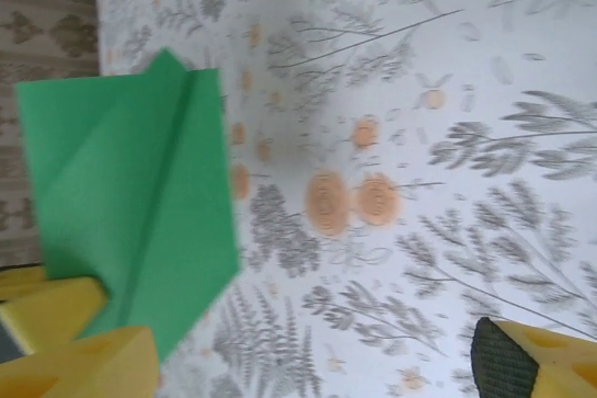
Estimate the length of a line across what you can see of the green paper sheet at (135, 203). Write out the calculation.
True span ~ 13.1 cm
Endpoints: (116, 77), (157, 349)
Span in pixels = sqrt((157 - 116)**2 + (349 - 77)**2) = 275 px
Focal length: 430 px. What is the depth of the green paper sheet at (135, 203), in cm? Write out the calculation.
Depth = focal length * true span / span in pixels = 430 * 13.1 / 275 = 20.5 cm
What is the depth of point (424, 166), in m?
0.215
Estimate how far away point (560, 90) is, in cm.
16.4
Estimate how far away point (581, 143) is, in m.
0.160
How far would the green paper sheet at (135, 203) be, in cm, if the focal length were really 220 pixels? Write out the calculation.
Depth = focal length * true span / span in pixels = 220 * 13.1 / 275 = 10.5 cm
